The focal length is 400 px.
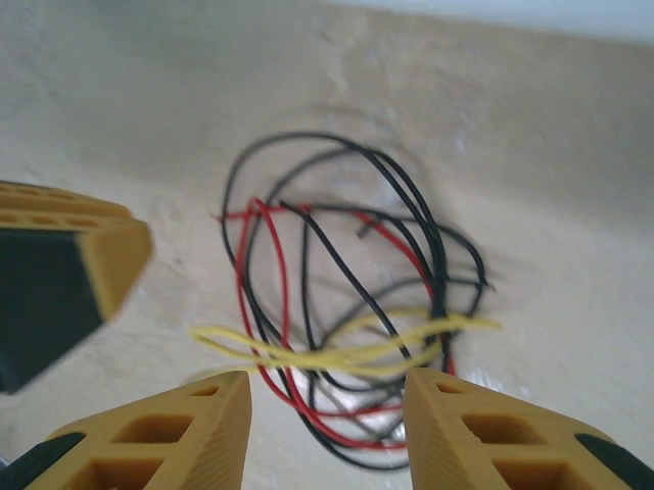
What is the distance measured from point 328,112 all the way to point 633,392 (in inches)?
7.62

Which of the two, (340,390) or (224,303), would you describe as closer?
(340,390)

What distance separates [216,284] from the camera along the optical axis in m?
0.250

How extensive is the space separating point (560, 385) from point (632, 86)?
133mm

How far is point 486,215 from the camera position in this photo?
0.191 meters

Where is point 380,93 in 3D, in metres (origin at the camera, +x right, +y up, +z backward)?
(0.029, 0.078, -0.209)

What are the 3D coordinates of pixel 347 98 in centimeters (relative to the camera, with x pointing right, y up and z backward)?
(1.3, 7.7, -21.5)

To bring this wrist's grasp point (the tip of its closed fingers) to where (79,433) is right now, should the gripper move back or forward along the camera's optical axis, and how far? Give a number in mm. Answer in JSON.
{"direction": "back", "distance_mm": 29}

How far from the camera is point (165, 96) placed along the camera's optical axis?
10.33 inches

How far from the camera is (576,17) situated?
17.4cm

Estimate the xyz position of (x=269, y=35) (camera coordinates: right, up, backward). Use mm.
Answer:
(-32, 120, -232)

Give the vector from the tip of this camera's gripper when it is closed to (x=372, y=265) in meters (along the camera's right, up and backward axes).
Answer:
(0.025, 0.022, -0.119)

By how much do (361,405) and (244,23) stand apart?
0.230 metres

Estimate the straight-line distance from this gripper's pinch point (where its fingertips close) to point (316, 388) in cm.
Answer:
14.1

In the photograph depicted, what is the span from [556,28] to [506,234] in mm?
94

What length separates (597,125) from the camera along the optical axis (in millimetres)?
173

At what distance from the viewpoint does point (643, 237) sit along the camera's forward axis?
0.551ft

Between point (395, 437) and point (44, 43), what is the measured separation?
37.1 cm

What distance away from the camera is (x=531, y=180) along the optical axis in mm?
183

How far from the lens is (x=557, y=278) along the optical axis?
0.180 meters

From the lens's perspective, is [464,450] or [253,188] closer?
[464,450]

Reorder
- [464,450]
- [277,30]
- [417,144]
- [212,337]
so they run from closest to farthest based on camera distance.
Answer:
[464,450]
[417,144]
[277,30]
[212,337]

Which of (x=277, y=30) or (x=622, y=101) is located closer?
(x=622, y=101)

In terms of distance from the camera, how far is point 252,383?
242mm

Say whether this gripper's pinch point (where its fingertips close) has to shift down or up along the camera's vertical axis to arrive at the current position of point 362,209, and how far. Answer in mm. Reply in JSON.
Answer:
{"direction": "up", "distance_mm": 51}

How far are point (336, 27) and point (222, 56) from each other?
0.075 meters

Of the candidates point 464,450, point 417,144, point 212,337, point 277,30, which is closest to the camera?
point 464,450
